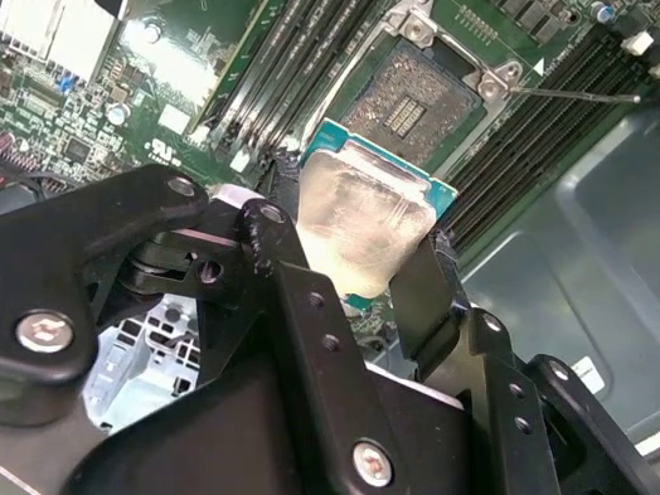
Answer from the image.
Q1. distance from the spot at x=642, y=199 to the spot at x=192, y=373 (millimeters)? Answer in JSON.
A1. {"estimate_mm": 231}

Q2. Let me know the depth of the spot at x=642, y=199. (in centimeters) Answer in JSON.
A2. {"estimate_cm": 22.4}

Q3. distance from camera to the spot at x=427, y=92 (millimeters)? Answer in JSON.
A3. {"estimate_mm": 241}

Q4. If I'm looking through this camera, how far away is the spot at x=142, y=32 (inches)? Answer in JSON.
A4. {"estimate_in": 9.0}

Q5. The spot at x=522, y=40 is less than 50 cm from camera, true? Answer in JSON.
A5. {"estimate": true}

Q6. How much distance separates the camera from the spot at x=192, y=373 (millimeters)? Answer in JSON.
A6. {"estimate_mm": 257}

